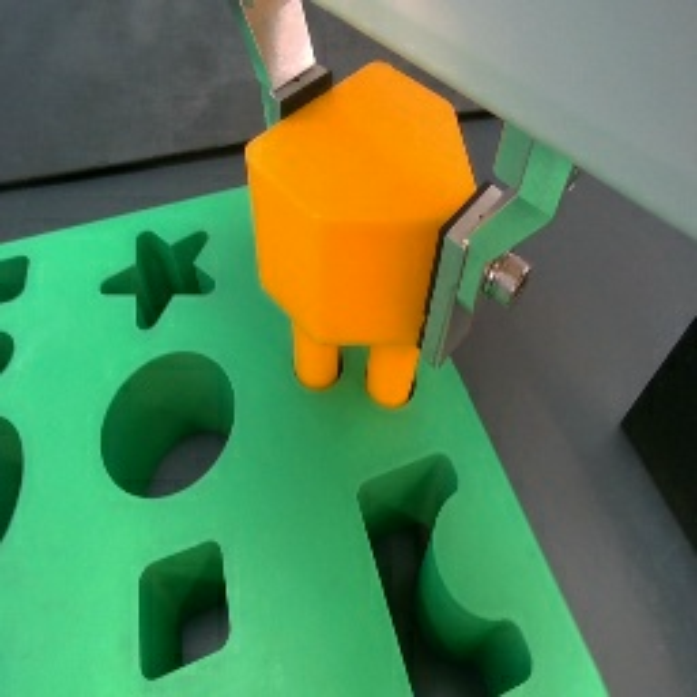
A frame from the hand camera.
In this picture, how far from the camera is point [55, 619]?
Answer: 131 millimeters.
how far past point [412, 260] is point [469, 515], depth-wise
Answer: 32 millimeters.
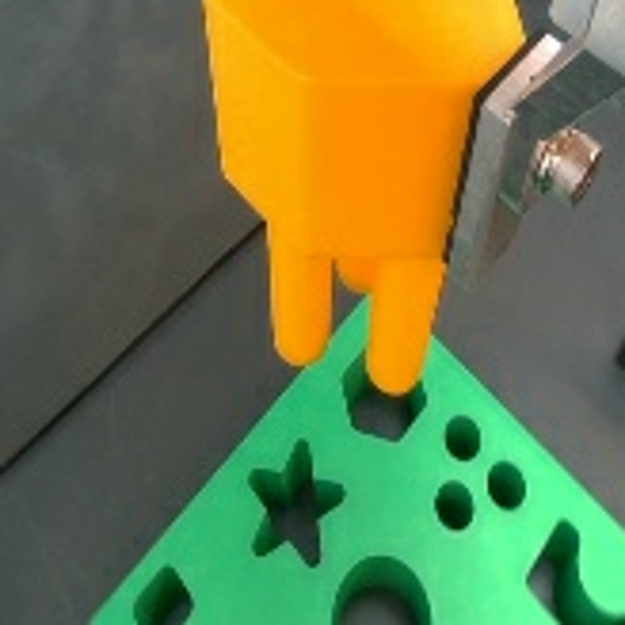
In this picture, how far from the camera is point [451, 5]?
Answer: 119 millimeters.
